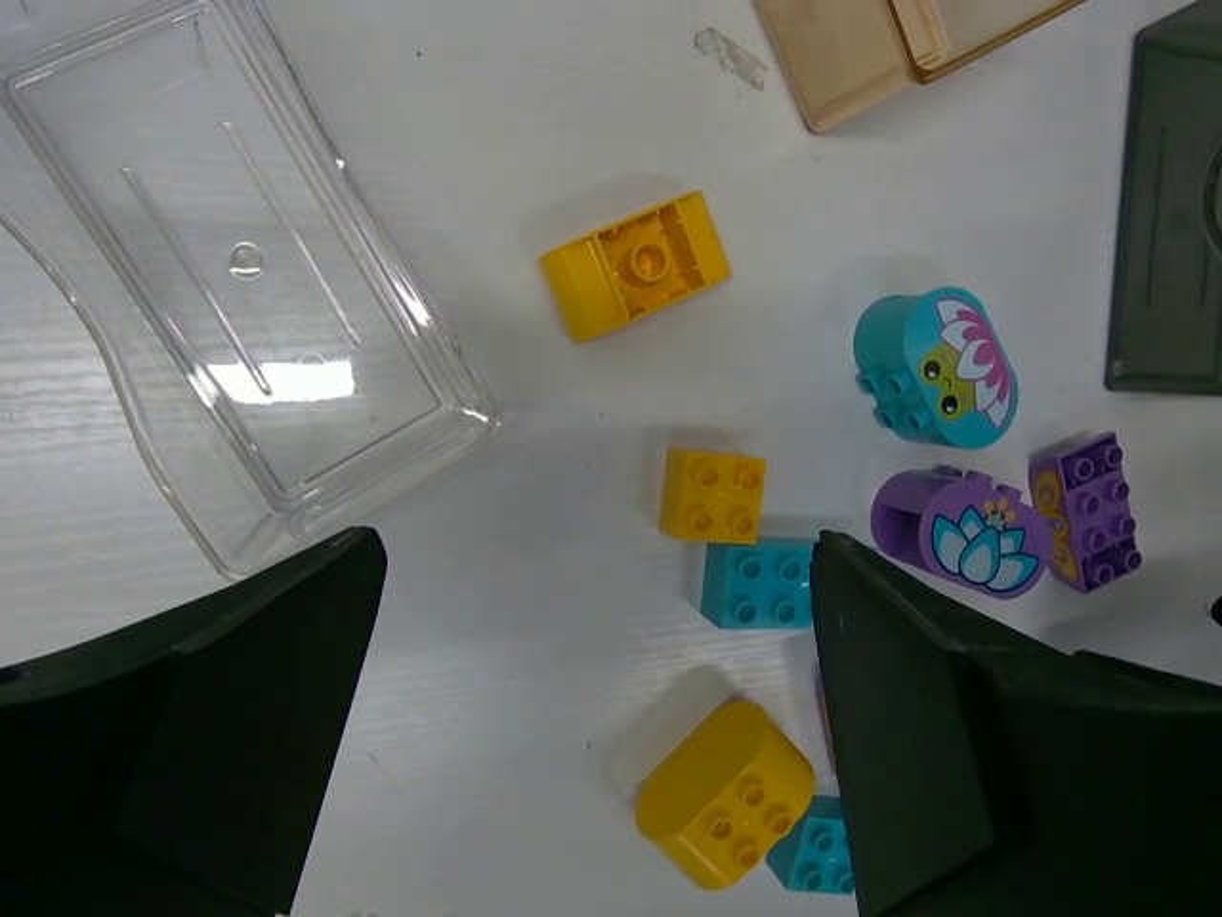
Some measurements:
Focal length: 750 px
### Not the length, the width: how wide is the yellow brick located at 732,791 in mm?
58 mm

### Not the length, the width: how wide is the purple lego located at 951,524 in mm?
42 mm

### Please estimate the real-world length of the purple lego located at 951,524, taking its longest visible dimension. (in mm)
70 mm

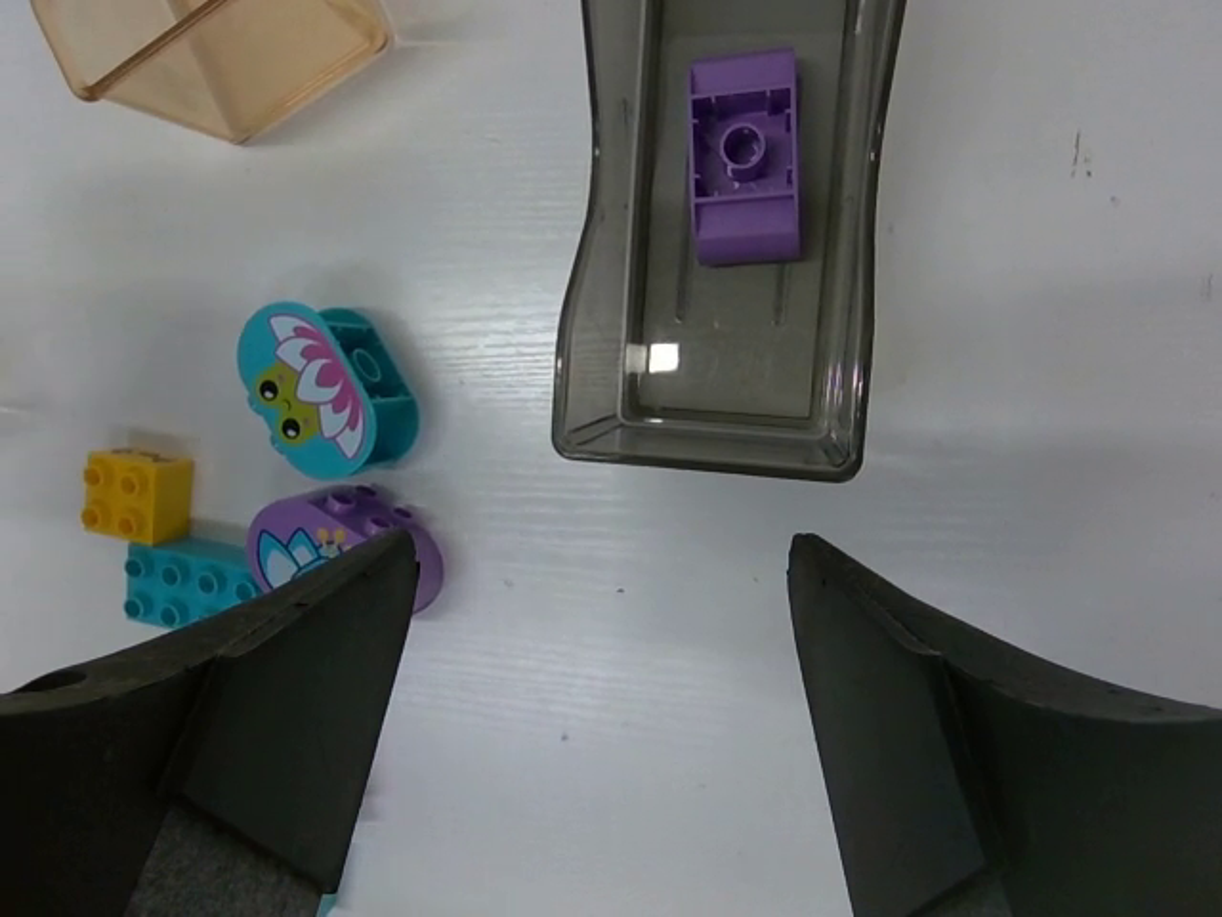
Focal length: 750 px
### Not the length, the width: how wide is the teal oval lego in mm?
48 mm

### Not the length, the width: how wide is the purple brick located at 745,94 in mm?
32 mm

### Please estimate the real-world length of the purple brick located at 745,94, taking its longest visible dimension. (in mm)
59 mm

